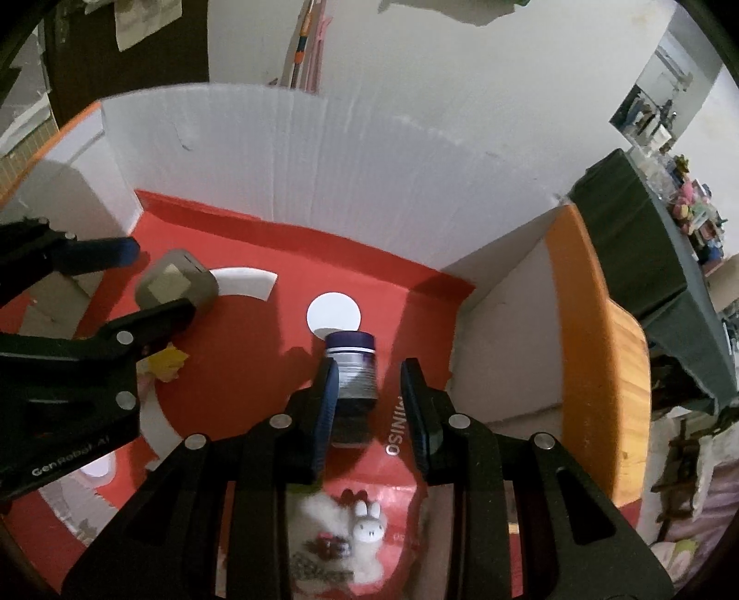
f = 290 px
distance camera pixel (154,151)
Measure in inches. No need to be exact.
5in.

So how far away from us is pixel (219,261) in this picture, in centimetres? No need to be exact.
Depth: 17cm.

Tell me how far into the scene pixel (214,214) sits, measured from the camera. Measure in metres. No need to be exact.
Estimated at 0.16m.

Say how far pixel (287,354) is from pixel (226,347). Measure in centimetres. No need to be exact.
Roughly 4cm.

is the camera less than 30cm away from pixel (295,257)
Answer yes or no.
Yes.

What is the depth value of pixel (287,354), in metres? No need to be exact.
That's 0.16m.

